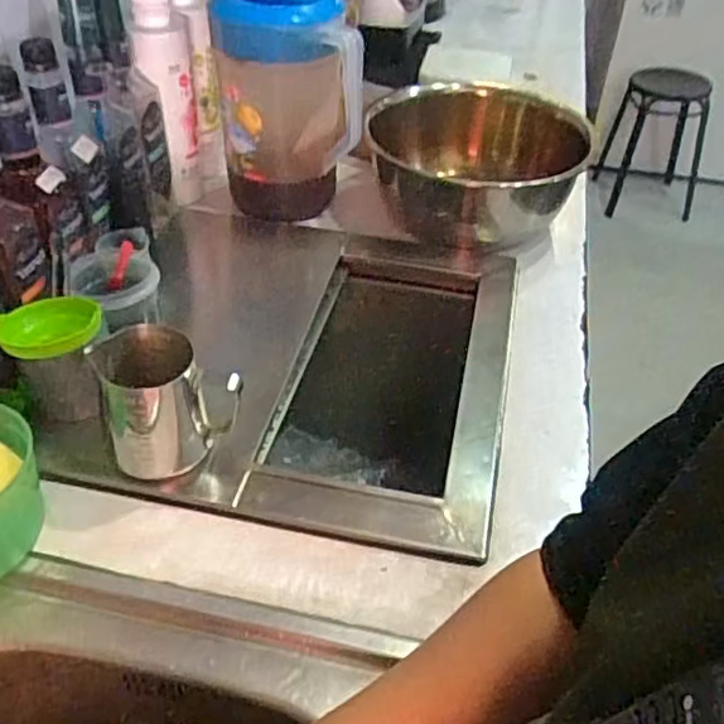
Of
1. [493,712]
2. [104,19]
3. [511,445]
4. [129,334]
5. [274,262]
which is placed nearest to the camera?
[493,712]

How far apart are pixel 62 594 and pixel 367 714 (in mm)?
252

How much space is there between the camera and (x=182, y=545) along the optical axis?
60.2cm

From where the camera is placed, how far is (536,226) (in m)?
0.94

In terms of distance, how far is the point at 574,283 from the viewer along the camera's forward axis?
90.5 centimetres

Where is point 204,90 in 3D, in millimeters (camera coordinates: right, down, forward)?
(-197, -340, 940)

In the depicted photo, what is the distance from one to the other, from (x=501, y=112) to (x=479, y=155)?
2.40 inches

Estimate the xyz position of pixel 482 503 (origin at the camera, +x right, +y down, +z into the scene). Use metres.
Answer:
(0.102, 0.120, 0.634)

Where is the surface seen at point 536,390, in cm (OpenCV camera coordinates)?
(17.4, 2.8, 74.6)

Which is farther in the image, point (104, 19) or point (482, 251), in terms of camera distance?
point (482, 251)

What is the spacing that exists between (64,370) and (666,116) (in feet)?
8.37

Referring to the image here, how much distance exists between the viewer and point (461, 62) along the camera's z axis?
56.60 inches

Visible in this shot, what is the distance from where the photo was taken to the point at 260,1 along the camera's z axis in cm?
81.5

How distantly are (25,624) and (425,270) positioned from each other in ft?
1.87

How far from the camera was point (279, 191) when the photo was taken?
0.92 meters

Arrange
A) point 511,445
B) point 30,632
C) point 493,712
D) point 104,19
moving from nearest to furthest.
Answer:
point 493,712 → point 30,632 → point 511,445 → point 104,19

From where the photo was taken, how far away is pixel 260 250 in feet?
2.94

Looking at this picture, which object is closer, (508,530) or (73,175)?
(508,530)

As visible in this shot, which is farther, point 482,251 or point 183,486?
point 482,251

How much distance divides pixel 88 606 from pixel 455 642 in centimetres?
27.6

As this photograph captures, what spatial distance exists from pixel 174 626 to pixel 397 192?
1.821ft

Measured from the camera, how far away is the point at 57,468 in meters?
0.65

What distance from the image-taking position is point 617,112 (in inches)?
102.55
